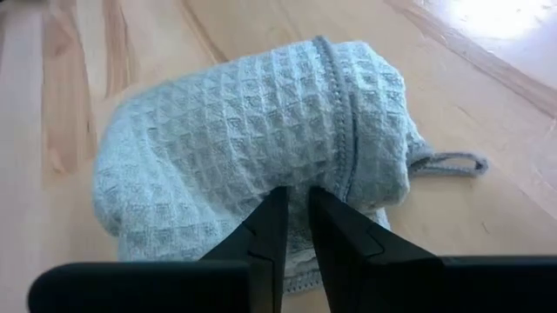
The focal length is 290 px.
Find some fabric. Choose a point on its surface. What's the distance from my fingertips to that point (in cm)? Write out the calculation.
Where the fingertips would meet: pixel (304, 204), depth ≈ 10.9 cm
Fabric: pixel (289, 117), depth ≈ 9.9 cm
Ahead = object depth - fingertip depth = 9.9 - 10.9 = -1.0 cm
Right of the fingertips ≈ -0.6 cm
Down from the fingertips ≈ -3.2 cm
Total distance = √(ahead² + right² + down²) = √((-1.0)² + (-0.6)² + (-3.2)²) = 3.4 cm
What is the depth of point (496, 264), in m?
0.036
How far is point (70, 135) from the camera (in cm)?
19.7
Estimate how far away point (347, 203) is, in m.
0.105
